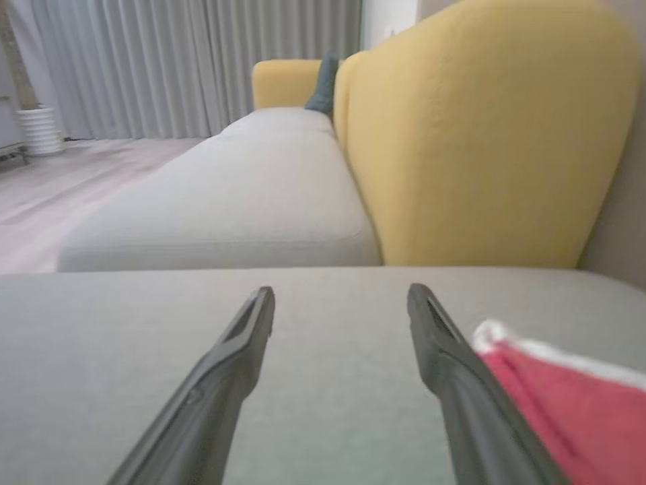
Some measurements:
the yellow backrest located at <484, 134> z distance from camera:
16.7 inches
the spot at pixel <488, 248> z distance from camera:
19.1 inches
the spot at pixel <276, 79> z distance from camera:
99.1 inches
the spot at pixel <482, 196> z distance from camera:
17.9 inches
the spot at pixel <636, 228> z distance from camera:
17.0 inches
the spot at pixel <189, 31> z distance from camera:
126.6 inches
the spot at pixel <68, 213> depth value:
64.3 inches
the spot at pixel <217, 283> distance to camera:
14.0 inches
